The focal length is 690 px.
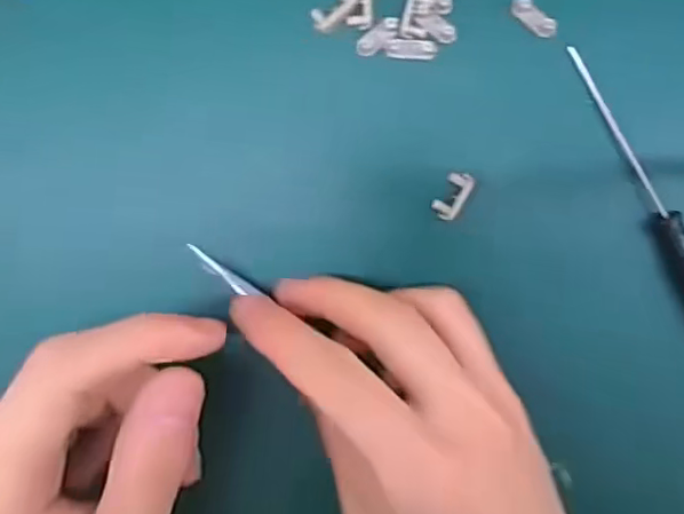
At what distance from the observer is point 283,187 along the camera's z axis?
1.129ft

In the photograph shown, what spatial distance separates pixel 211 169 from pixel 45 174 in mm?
67

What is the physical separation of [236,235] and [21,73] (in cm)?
11.1

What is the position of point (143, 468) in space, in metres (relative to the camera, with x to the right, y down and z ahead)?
(-0.052, 0.057, 0.207)

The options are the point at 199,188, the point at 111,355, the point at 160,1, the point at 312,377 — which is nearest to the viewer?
the point at 111,355

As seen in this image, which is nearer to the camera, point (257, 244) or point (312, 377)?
point (312, 377)

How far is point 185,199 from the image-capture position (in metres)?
0.335

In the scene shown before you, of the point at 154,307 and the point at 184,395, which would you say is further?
the point at 154,307

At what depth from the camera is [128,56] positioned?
310mm

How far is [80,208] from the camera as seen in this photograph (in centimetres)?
32.0

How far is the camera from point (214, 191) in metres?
0.339

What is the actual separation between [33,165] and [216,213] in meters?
0.077

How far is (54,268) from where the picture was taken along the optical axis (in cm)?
31.8

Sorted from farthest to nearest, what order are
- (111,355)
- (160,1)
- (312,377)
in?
(160,1) → (312,377) → (111,355)

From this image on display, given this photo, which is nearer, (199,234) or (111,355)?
(111,355)

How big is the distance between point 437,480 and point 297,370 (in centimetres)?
5.4

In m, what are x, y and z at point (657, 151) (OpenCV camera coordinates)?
(0.147, -0.049, 0.300)

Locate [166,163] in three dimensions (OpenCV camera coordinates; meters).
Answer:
(-0.078, -0.044, 0.330)

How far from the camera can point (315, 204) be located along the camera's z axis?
34.7 centimetres

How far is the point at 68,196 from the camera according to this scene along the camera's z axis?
1.037 feet

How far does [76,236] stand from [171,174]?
4.7 cm

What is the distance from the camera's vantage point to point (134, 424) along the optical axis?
207 mm
